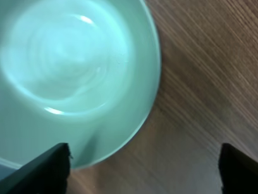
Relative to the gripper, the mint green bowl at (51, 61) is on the left.
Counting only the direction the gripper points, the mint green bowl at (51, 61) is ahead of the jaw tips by 0.070 meters.
